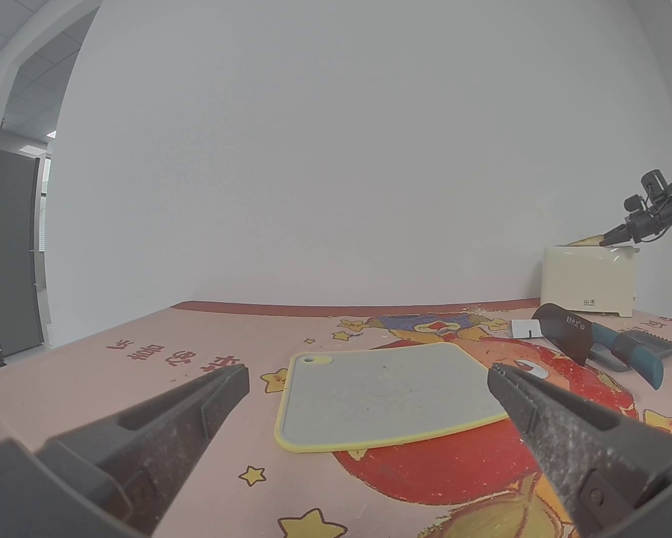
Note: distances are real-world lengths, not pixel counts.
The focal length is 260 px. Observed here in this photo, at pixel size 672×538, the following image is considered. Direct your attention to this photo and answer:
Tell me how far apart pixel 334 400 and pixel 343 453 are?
0.076m

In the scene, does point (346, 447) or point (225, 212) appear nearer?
point (346, 447)

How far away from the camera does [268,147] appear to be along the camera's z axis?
661 mm

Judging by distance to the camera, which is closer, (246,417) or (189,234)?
(246,417)

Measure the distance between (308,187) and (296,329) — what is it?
0.368m

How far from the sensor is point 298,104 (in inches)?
25.17

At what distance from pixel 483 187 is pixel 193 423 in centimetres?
75.6

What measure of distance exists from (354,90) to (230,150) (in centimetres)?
38.9

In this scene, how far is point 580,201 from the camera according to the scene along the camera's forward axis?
585 millimetres

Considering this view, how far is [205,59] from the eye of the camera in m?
0.630

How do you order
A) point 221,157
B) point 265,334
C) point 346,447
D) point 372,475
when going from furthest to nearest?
point 221,157
point 265,334
point 346,447
point 372,475

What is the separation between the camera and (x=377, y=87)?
0.613m

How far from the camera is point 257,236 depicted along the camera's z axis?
0.689 metres

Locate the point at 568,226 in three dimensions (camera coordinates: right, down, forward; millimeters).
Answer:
(702, -114, 599)

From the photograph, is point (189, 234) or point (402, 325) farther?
point (189, 234)

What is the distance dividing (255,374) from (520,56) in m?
1.096

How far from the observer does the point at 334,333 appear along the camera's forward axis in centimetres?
48.3

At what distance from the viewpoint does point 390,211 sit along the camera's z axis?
0.650m

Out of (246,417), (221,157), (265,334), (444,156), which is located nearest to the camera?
(246,417)

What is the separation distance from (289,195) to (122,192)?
0.606 meters

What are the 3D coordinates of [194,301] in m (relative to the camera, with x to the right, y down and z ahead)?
(-0.408, 0.101, 0.709)

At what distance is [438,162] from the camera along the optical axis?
62.5cm

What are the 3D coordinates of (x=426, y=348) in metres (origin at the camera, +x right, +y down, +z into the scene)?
(0.140, 0.128, 0.388)
